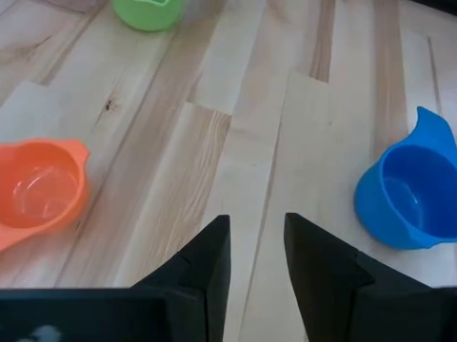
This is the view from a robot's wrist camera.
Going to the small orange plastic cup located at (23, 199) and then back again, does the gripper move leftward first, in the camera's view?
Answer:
yes
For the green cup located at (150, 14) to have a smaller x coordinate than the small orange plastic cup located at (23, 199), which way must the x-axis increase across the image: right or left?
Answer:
left
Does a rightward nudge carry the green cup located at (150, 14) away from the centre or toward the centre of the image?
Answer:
toward the centre
